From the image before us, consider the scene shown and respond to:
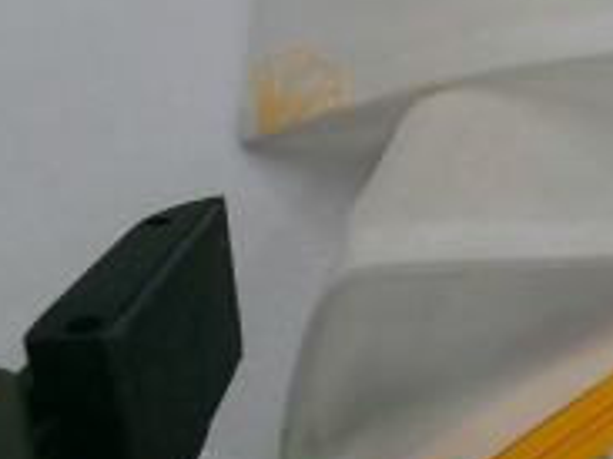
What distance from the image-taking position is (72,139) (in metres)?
0.20

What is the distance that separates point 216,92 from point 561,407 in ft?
0.40

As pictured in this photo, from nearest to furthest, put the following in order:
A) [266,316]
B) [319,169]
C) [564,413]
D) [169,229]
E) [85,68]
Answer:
[169,229] < [564,413] < [266,316] < [319,169] < [85,68]

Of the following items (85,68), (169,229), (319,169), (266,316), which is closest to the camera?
(169,229)

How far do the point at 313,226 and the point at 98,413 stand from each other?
0.341 ft

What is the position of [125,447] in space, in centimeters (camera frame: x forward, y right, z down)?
(7.7, -1.8, 2.2)

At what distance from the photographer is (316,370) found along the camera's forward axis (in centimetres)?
15.3

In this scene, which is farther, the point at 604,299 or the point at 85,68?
the point at 85,68

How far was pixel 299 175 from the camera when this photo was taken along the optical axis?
18.5cm

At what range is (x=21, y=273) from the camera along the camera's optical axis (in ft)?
0.58

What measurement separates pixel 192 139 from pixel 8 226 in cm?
4.8

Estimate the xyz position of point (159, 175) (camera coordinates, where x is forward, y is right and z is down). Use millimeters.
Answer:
(190, -36, -13)

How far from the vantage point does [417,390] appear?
0.488ft

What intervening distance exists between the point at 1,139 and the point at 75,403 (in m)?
0.14

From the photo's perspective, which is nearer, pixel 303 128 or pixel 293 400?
pixel 293 400

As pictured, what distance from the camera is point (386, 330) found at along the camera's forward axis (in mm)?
157

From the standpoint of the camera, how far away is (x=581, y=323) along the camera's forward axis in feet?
0.49

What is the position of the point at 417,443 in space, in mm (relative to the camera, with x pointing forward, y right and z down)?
(142, 22, 43)

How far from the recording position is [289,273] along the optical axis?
6.69 inches

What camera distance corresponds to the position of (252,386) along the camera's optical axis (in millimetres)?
156

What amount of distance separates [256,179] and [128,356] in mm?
112

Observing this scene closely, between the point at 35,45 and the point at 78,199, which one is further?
the point at 35,45
